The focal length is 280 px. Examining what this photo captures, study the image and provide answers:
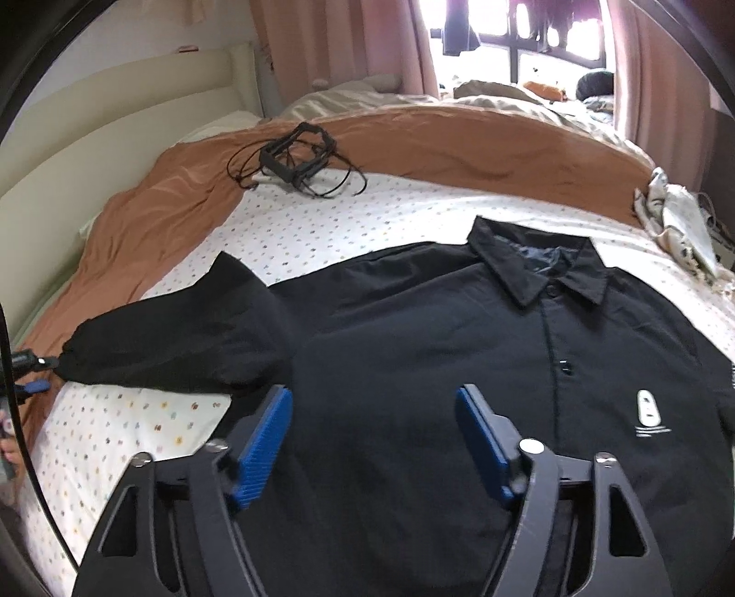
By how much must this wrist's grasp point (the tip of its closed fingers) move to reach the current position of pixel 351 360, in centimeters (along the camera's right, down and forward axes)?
(-1.8, -0.1, 8.5)

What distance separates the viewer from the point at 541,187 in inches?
17.99

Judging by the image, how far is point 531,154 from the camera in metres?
0.443

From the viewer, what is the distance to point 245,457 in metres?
0.069

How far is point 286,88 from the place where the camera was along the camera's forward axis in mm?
1033

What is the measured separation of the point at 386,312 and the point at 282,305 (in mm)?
107

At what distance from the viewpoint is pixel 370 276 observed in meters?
0.294

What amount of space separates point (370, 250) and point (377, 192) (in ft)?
0.636

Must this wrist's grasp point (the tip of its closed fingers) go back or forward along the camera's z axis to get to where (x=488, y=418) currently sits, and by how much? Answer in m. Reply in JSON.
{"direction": "back", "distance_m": 0.047}

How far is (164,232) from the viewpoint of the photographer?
0.455m

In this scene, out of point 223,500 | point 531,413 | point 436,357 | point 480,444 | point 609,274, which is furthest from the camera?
point 609,274

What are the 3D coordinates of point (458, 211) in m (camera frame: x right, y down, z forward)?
(0.140, -0.172, 0.429)

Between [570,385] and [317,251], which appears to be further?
[317,251]

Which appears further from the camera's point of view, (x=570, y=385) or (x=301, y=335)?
(x=301, y=335)

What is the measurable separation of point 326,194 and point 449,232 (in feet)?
0.815

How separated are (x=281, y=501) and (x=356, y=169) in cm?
54.8

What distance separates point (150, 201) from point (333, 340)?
2.023ft

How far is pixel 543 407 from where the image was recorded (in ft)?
0.563

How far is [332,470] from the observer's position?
160 millimetres

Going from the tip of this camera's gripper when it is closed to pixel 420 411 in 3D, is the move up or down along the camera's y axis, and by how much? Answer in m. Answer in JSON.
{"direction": "down", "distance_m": 0.028}

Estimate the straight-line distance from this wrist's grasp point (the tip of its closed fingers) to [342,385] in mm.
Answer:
74

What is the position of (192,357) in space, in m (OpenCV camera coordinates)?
(-0.163, 0.039, 0.214)

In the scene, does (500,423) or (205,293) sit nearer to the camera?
(500,423)

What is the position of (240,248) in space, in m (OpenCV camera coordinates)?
(-0.216, -0.108, 0.411)

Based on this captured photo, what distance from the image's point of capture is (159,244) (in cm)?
44.5

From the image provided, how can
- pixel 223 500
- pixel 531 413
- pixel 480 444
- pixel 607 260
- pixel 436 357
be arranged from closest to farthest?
pixel 223 500, pixel 480 444, pixel 531 413, pixel 436 357, pixel 607 260

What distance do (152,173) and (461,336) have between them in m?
1.029
